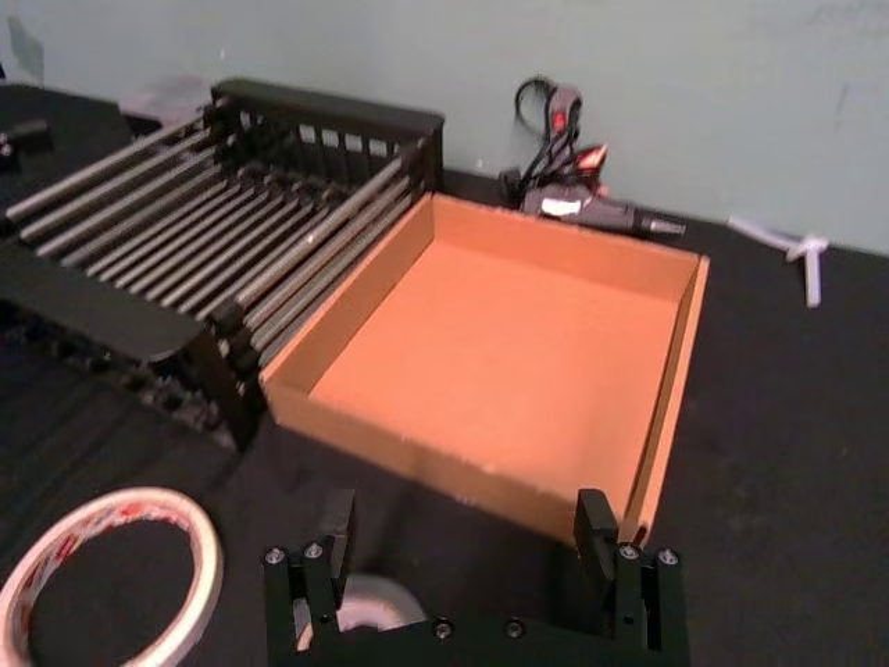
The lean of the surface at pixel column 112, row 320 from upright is 88°.
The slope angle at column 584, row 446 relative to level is 1°.
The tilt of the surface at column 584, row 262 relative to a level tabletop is 86°.
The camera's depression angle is 44°.
